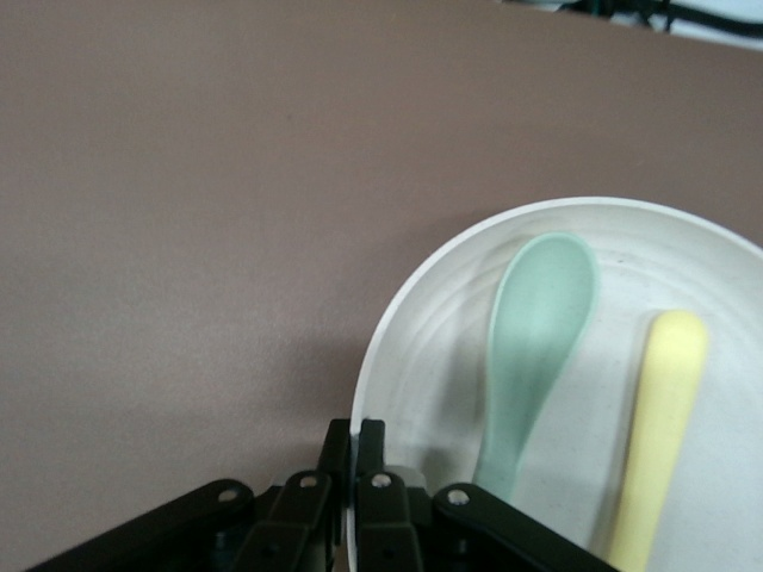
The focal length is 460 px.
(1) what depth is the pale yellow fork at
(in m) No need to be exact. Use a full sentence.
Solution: The camera depth at the pale yellow fork is 0.18 meters.
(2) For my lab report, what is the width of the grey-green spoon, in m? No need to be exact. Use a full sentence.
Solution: In reality, the grey-green spoon is 0.03 meters wide.
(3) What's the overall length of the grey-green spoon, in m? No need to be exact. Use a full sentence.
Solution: Lengthwise, the grey-green spoon comes in at around 0.09 meters.
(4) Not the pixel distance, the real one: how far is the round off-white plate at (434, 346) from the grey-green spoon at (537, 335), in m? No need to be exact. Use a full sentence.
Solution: Measured in 3D, the distance from the round off-white plate to the grey-green spoon is 0.04 meters.
